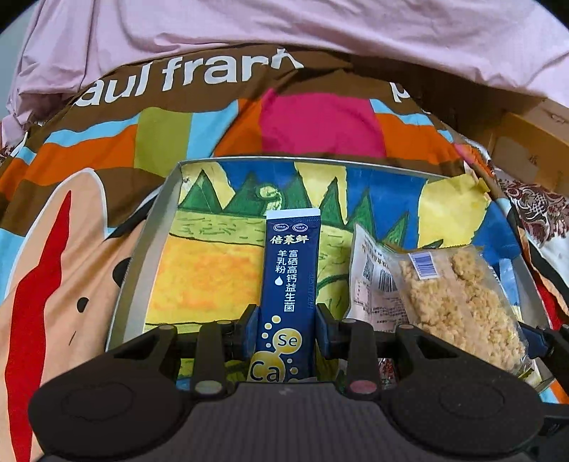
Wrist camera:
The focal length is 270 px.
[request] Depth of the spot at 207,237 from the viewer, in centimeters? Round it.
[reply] About 23 centimeters.
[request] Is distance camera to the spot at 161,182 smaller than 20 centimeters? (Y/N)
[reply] N.
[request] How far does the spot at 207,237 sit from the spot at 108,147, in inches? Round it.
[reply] About 6 inches apart.
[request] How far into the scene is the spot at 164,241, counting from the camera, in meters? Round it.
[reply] I'd estimate 0.22 meters.
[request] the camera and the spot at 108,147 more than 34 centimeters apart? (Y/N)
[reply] N.
